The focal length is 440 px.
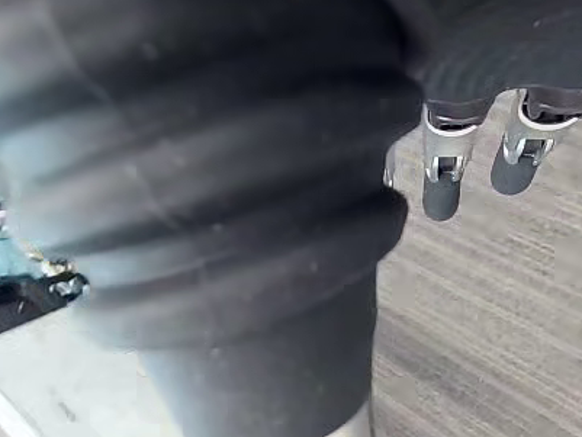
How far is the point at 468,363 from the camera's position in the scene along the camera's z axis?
64.3cm

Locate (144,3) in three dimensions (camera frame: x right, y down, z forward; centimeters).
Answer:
(-1.2, -1.8, 4.1)

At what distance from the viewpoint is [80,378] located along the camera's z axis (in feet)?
1.449

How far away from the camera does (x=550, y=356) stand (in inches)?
22.25

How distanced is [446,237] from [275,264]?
62.0 centimetres

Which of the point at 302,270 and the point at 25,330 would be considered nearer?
the point at 302,270

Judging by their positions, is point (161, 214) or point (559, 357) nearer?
point (161, 214)

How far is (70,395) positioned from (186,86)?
47.0 cm

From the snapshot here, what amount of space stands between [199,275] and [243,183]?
0.041 ft

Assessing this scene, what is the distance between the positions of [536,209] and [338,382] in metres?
0.575

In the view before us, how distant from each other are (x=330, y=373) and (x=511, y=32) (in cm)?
6.7

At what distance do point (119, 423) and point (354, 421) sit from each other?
42.2 cm

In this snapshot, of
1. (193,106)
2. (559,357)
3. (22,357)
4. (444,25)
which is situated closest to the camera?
(193,106)

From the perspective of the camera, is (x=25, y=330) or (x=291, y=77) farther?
(x=25, y=330)

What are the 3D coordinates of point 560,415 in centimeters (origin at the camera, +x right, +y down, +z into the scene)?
(37.9, 27.6, 57.0)

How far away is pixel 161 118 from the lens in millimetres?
42

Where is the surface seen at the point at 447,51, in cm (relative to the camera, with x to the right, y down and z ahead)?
(2.8, -2.9, 8.2)

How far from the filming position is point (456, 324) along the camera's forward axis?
642 millimetres

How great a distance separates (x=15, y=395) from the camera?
0.406 m

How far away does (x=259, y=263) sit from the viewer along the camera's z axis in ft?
0.165

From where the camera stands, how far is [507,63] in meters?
0.090

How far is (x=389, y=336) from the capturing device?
2.373 feet

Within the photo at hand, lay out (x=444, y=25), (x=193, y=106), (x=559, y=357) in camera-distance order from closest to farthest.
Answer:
1. (x=193, y=106)
2. (x=444, y=25)
3. (x=559, y=357)
